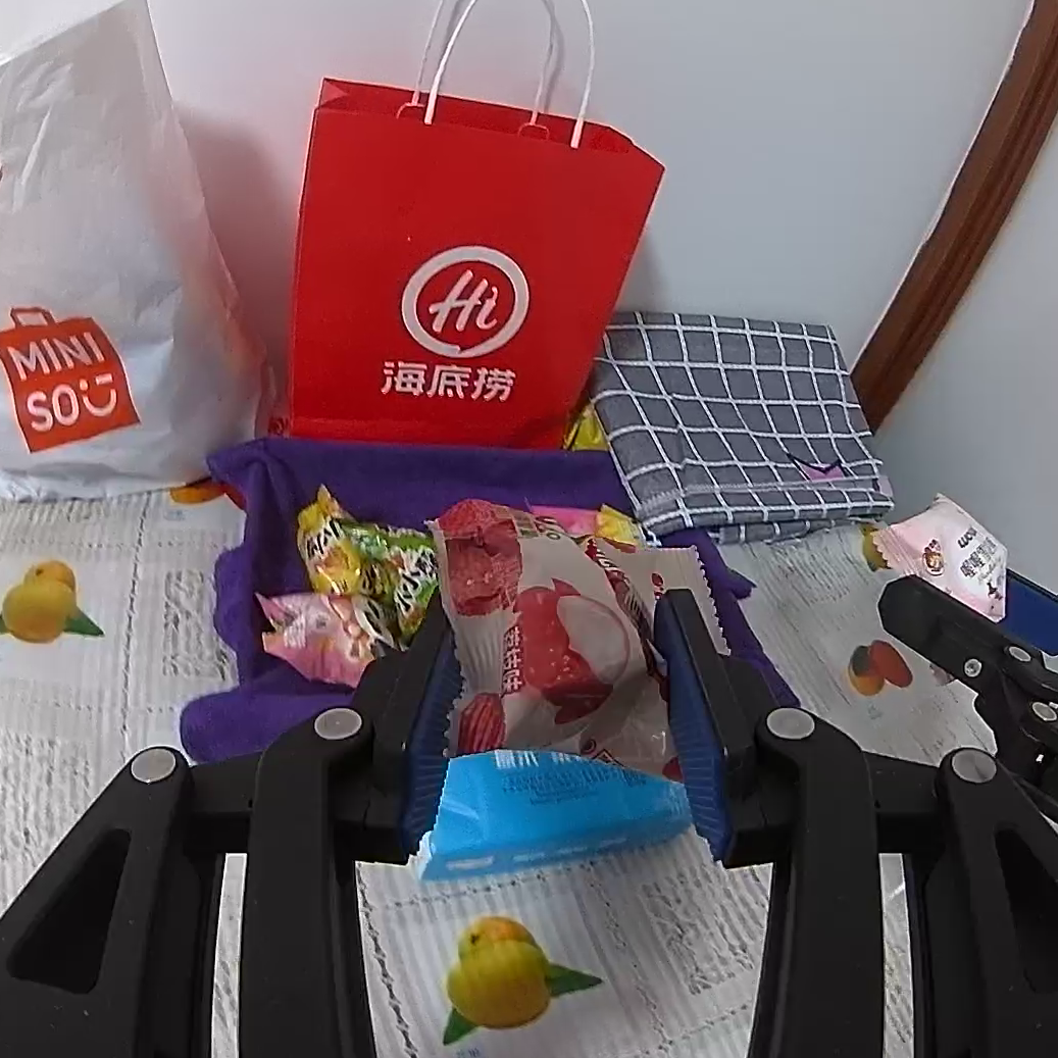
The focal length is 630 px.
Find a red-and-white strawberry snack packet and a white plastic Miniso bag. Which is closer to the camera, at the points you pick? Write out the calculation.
Red-and-white strawberry snack packet: at (558, 660), depth ≈ 9.5 cm
White plastic Miniso bag: at (64, 300), depth ≈ 25.4 cm
Comparison: 9.5 < 25.4
Closer to the camera: red-and-white strawberry snack packet
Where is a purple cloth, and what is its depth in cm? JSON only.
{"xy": [394, 485], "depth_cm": 45.3}
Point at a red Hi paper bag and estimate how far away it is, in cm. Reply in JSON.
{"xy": [467, 236], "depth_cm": 36.7}
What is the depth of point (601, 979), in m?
0.23
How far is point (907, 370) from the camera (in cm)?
71.6
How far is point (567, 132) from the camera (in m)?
0.44
